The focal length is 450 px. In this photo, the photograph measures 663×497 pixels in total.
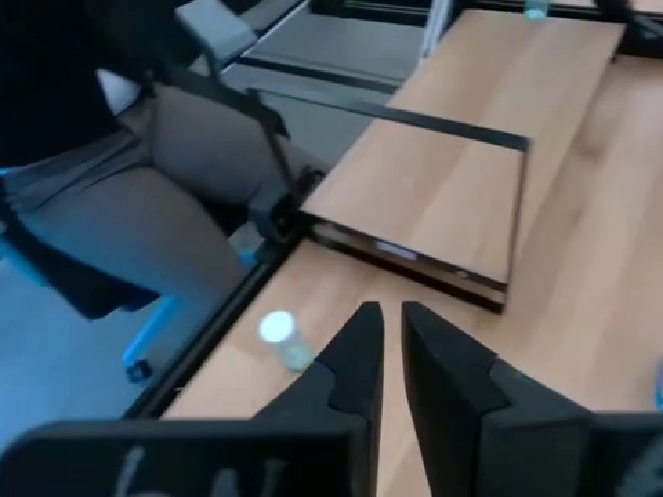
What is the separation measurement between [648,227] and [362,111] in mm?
294

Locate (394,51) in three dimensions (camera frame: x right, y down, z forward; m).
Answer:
(0.345, -1.075, 2.409)

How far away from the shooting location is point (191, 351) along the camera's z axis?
406mm

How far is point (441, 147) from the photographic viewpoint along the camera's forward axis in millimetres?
445

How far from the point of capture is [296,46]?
2.714 m

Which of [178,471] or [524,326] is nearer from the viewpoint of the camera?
[178,471]

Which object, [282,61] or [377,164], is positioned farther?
[282,61]

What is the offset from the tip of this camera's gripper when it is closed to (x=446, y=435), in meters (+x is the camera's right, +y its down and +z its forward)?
(0.003, 0.015, -0.031)

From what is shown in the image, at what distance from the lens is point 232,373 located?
389 millimetres

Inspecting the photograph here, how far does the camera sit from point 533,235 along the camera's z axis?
407mm

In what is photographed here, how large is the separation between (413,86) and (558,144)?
18.7 cm

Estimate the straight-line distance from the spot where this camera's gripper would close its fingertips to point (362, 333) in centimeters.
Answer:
2.6

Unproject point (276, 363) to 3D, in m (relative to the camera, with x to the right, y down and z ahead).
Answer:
(-0.046, 0.098, 0.385)

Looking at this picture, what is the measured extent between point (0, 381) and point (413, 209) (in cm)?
151.9

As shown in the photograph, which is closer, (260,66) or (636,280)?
(636,280)

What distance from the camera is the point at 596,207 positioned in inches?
16.14

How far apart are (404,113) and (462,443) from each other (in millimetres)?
232

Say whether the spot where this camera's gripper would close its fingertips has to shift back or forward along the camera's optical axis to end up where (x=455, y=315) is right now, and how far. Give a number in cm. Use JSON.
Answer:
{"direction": "forward", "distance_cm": 26.6}

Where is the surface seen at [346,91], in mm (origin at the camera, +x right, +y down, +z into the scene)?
(75, -784, 2225)

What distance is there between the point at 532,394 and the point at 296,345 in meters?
0.301

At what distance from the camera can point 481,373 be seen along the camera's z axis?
2.69 inches

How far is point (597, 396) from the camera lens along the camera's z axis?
0.310 m

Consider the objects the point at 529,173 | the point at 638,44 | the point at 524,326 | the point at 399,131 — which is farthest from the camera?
the point at 638,44

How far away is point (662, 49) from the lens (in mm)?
514

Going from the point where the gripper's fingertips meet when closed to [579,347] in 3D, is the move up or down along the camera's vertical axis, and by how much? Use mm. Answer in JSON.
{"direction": "down", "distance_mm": 59}

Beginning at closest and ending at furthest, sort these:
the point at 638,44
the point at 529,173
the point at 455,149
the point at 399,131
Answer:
the point at 529,173, the point at 455,149, the point at 399,131, the point at 638,44

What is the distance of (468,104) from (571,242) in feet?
0.614
